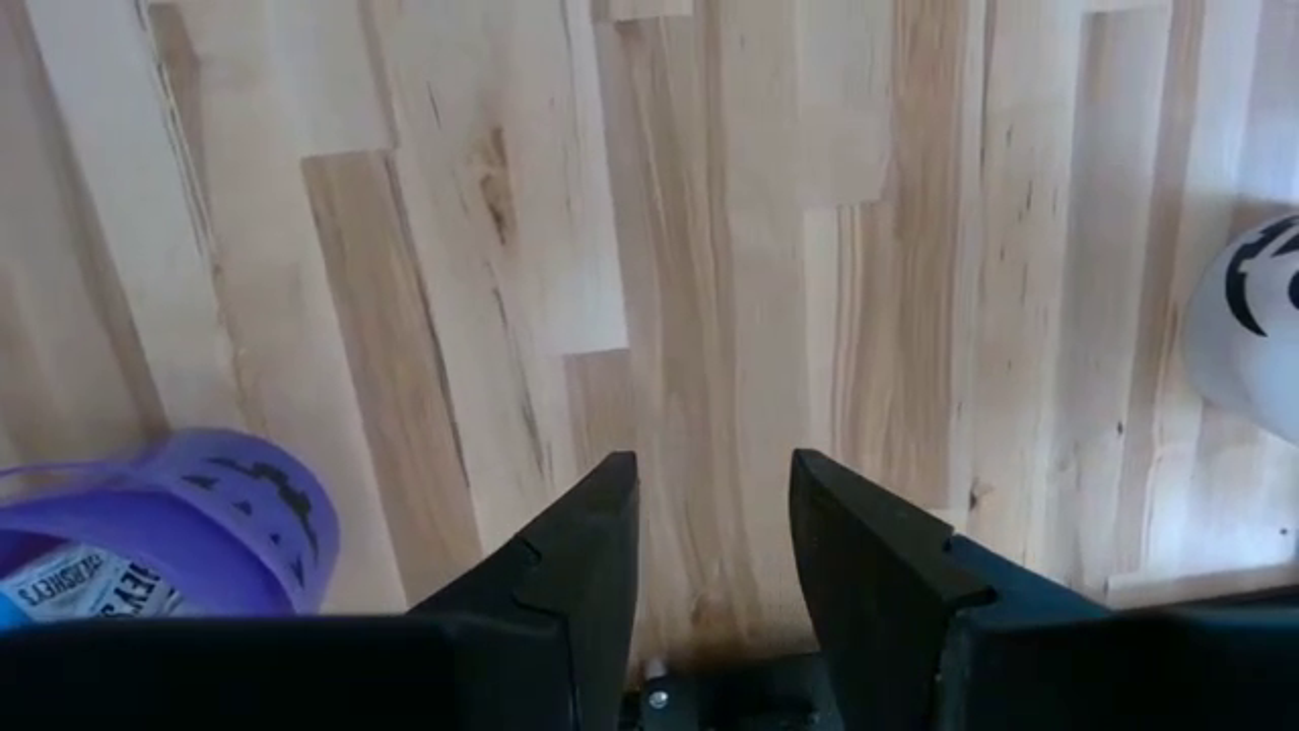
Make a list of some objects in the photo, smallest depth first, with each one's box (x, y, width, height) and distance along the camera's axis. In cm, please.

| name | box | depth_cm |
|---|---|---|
| purple bucket | [0, 428, 339, 187] | 24.4 |
| Hershey's candy wrapper | [0, 542, 118, 87] | 26.6 |
| Hershey's candy wrapper | [77, 558, 98, 59] | 27.0 |
| white container | [1183, 213, 116, 230] | 31.2 |

